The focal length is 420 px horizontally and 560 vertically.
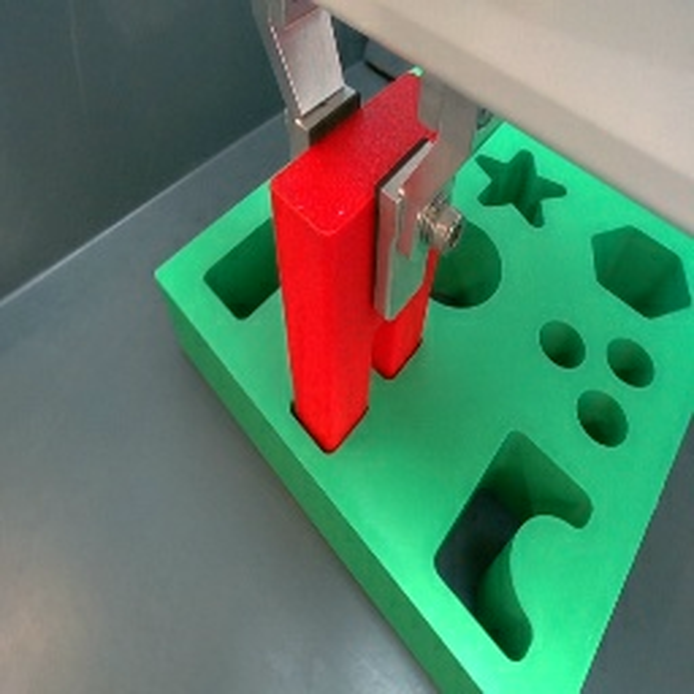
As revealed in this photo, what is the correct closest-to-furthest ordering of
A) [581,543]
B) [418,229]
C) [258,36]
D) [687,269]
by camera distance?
1. [418,229]
2. [581,543]
3. [687,269]
4. [258,36]

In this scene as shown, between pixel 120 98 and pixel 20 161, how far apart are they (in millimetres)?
67

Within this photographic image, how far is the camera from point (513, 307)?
214 millimetres

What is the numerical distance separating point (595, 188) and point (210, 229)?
0.759 ft

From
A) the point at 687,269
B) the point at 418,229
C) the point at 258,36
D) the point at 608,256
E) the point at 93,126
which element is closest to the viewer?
the point at 418,229

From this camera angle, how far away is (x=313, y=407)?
16.8 centimetres

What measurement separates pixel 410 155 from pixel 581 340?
0.445ft

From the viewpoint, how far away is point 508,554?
0.533ft

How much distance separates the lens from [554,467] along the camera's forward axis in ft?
0.586

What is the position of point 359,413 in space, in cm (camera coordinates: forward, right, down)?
(18.1, 0.8, 2.1)

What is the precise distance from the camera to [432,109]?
104mm

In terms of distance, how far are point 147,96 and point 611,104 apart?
303 mm

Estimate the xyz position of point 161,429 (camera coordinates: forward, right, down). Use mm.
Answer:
(236, -99, 35)

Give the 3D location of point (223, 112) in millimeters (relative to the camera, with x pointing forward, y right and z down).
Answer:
(335, -92, -140)

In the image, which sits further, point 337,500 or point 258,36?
point 258,36

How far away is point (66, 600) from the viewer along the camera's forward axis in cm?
19.6

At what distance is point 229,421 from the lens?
238 millimetres

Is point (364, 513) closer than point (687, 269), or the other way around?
point (364, 513)

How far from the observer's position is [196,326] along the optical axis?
206 millimetres

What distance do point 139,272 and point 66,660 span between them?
0.176 m

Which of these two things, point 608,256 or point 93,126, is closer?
point 608,256

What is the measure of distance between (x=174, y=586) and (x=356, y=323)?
136mm

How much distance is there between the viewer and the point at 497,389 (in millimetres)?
193
